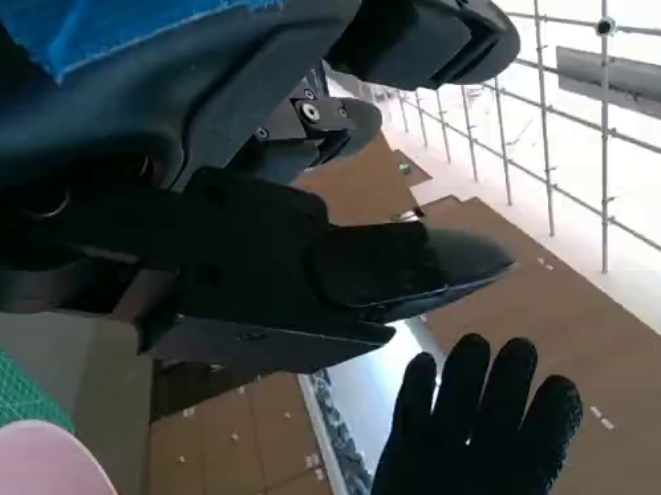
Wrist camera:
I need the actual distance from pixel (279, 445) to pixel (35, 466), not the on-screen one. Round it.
242cm

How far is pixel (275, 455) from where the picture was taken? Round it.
253cm

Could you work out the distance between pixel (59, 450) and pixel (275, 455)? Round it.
238cm

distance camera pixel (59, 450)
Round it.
31cm

